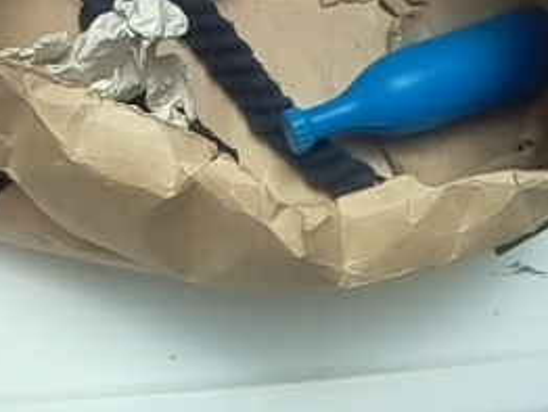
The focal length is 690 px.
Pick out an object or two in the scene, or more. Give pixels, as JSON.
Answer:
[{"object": "white paper", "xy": [99, 55]}]

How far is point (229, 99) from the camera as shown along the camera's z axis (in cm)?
28.6

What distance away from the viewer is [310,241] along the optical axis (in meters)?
0.20

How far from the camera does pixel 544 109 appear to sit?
28.9 cm

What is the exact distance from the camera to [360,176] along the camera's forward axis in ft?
0.93

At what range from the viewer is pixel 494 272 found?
0.990 feet

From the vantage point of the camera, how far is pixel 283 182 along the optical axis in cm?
28.2

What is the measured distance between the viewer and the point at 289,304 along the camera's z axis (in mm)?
289
